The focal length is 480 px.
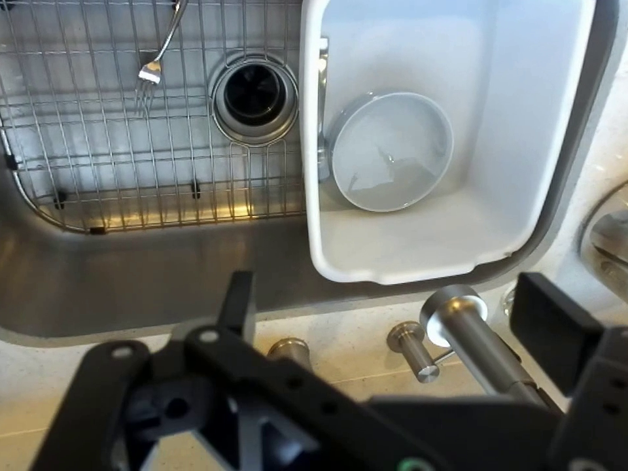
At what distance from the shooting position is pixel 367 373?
671 mm

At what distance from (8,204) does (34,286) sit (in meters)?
0.124

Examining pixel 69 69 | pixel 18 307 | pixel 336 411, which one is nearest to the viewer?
pixel 336 411

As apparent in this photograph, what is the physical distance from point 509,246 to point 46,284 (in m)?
0.613

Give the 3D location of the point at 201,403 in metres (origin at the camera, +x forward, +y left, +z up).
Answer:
(0.115, 0.027, -0.041)

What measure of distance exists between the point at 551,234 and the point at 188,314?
47.2 centimetres

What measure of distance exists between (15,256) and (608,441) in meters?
0.687

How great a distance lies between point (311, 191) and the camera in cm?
54.9

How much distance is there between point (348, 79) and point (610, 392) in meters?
0.619

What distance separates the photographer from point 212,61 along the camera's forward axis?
633 millimetres

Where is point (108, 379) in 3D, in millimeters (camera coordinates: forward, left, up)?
(96, 42, -30)

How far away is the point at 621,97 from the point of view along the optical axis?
21.26 inches

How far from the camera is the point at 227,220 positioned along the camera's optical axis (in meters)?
0.751

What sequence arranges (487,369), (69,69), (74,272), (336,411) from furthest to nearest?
(74,272)
(69,69)
(487,369)
(336,411)

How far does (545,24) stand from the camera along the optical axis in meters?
0.561

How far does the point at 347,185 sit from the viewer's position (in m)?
0.686

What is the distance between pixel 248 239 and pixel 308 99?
284mm

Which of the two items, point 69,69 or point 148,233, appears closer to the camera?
point 69,69

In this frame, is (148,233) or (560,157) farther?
(148,233)

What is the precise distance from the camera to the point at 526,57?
0.602 m

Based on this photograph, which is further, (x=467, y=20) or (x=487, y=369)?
(x=467, y=20)

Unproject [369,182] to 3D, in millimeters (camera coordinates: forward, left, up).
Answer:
(693, -79, 76)

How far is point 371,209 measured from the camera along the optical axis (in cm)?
71.1
